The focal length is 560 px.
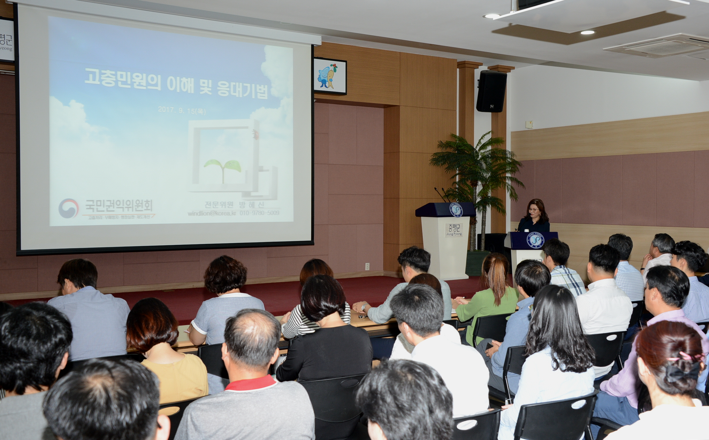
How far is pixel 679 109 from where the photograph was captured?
25.3ft

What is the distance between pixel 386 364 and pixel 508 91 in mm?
9335

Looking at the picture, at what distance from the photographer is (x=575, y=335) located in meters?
2.28

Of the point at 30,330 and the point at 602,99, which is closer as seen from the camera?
the point at 30,330

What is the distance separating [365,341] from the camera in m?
2.66

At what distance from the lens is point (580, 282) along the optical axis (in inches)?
164

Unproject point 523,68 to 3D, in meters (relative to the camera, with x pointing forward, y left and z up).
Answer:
(9.69, -2.91, 2.61)

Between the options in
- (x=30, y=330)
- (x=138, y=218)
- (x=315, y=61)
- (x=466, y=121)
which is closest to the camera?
(x=30, y=330)

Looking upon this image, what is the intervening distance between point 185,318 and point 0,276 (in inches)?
95.8

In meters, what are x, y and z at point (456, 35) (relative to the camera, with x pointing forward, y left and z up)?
(5.46, -0.99, 1.79)

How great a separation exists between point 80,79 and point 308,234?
331 centimetres

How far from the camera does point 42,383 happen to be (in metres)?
1.67

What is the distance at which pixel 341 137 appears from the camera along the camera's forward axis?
28.3 ft

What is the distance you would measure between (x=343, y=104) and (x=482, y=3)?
4.37 metres

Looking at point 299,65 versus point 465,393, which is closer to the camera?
point 465,393

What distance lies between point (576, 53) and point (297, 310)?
4.51 m

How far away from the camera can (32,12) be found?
5.79 m

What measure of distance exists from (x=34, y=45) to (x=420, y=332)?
552 cm

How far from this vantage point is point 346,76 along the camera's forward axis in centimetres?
825

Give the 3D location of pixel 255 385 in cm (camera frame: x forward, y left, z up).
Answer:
(174, 31, -51)

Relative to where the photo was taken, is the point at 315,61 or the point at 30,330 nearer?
the point at 30,330

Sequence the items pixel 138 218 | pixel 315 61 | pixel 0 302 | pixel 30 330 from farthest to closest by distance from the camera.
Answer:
pixel 315 61 → pixel 138 218 → pixel 0 302 → pixel 30 330

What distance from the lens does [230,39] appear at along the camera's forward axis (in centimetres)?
685
